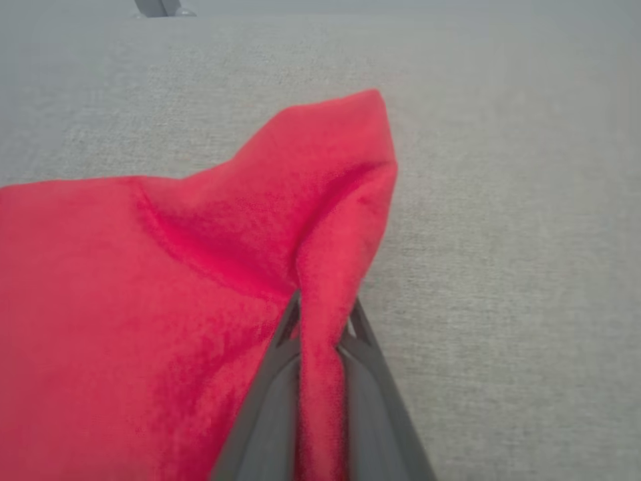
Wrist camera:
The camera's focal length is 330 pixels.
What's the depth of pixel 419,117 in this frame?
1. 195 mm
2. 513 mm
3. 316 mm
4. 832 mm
1
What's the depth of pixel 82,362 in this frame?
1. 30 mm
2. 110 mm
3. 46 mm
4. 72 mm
2
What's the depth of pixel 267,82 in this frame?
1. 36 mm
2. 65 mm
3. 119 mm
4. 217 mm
4
